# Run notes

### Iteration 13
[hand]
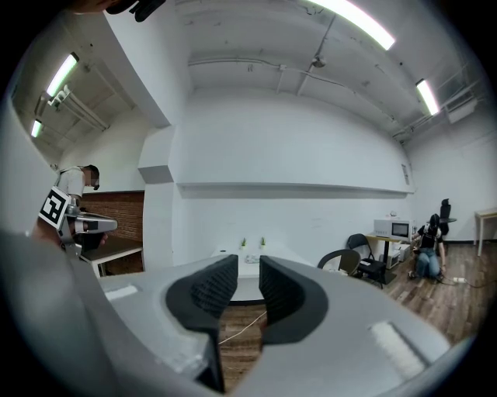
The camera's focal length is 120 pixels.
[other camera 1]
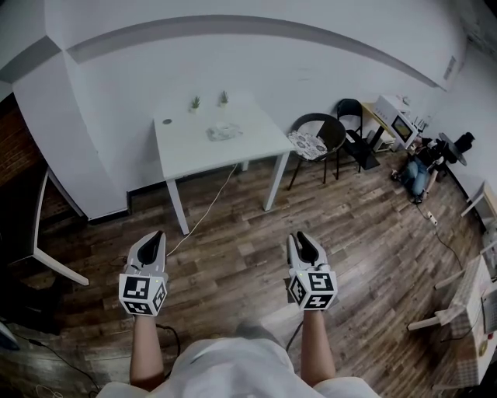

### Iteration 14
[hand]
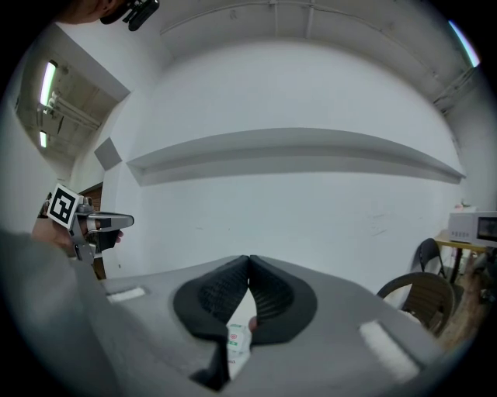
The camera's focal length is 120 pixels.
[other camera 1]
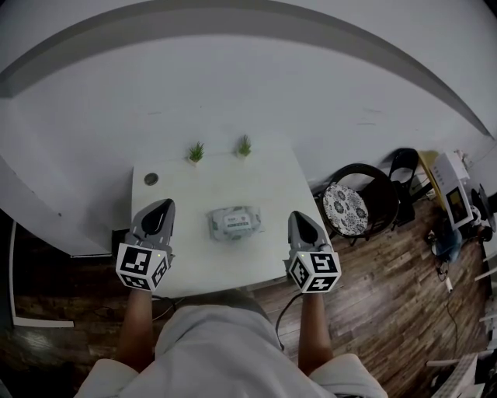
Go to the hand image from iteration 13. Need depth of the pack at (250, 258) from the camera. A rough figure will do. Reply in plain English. The distance from the camera to the pack at (250, 258) is 90 centimetres.
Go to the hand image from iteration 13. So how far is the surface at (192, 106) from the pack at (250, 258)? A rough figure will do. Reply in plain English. The distance separating the surface at (192, 106) and the pack at (250, 258) is roughly 207 centimetres.
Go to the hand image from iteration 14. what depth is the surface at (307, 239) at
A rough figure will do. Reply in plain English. The surface at (307, 239) is at a depth of 54 centimetres.
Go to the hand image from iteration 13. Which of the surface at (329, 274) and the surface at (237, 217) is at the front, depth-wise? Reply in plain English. Looking at the surface at (329, 274) and the surface at (237, 217), the camera sits closer to the surface at (329, 274).
